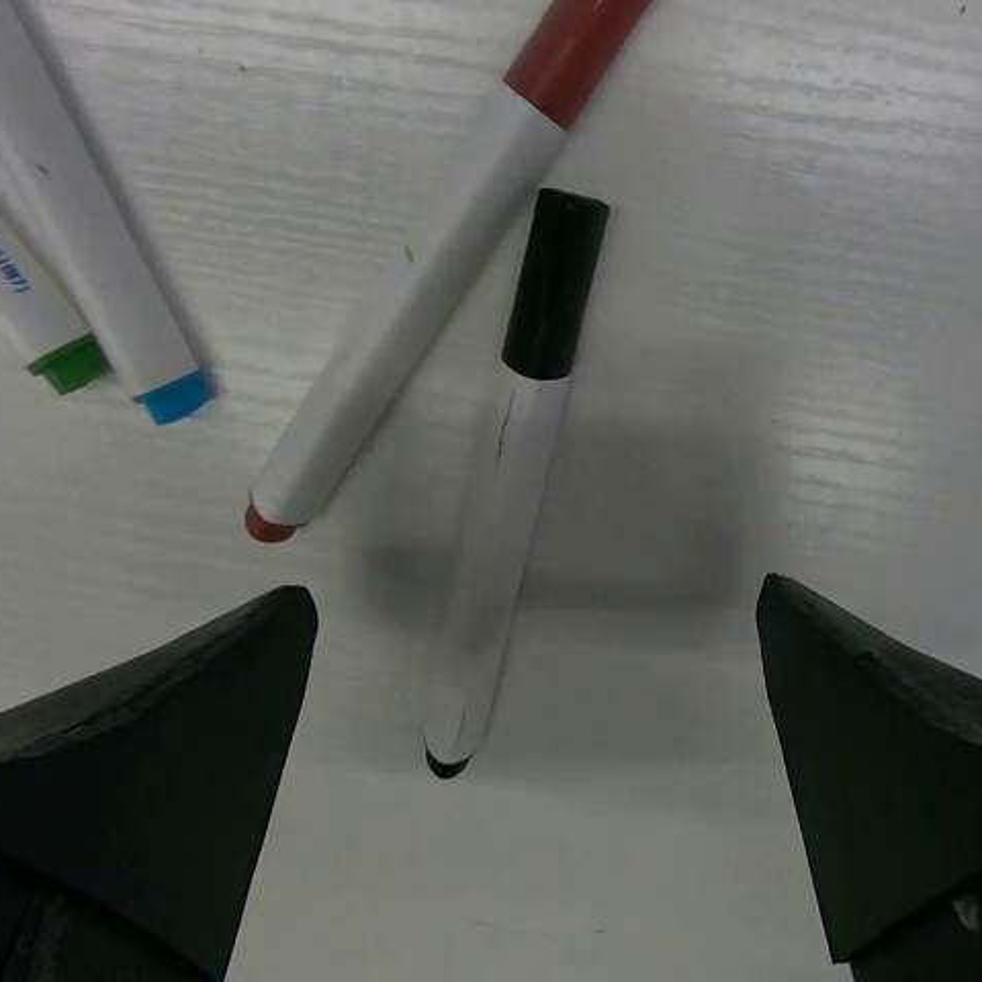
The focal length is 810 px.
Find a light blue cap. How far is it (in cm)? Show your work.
Pixel: (174, 399)
Endpoints: (149, 411), (212, 385)
Apparent size = √((212 - 149)² + (411 - 385)²) = 68 px
Physical size ≈ 1.2 cm
Depth = focal length · physical size / apparent size = 810 · 1.2 / 68 = 14.3 cm
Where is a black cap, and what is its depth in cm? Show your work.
Pixel: (569, 224)
Endpoints: (533, 376), (575, 195)
Apparent size = √((575 - 533)² + (376 - 195)²) = 186 px
Physical size ≈ 3.1 cm
Depth = focal length · physical size / apparent size = 810 · 3.1 / 186 = 13.5 cm
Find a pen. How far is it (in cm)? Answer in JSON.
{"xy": [469, 645], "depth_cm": 17.2}
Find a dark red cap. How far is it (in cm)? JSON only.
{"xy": [561, 66], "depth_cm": 12.5}
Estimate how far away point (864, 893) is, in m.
0.10
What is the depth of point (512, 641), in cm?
17.3
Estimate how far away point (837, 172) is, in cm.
13.7
